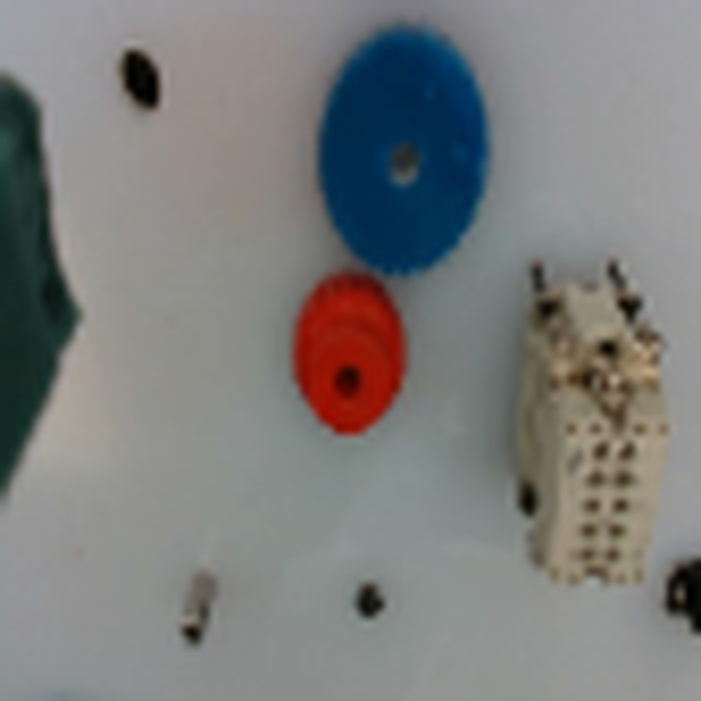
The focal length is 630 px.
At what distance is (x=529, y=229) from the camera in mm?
273

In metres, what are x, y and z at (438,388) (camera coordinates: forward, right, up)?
(0.291, 0.039, -0.016)

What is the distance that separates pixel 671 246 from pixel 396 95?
5.75 inches

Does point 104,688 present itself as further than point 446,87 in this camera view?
Yes

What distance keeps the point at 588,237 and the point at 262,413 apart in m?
0.176

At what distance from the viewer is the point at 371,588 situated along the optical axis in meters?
0.325

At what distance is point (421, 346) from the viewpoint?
11.27 inches

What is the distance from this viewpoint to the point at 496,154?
0.264m

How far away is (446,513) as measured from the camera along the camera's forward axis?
1.004 ft

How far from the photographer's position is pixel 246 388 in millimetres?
305

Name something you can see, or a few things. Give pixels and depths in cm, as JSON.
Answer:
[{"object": "red gear", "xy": [354, 346], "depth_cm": 26.3}, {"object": "blue gear", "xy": [404, 154], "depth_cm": 25.2}]

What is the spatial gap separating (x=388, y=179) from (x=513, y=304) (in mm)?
81

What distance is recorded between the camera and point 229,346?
0.988 ft

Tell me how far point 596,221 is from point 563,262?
0.025 meters

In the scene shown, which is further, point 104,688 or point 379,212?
point 104,688

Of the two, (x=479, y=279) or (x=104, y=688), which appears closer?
(x=479, y=279)

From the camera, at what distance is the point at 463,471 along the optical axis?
29.9 cm

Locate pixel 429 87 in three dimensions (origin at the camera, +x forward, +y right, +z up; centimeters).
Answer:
(24.1, 3.1, 10.8)
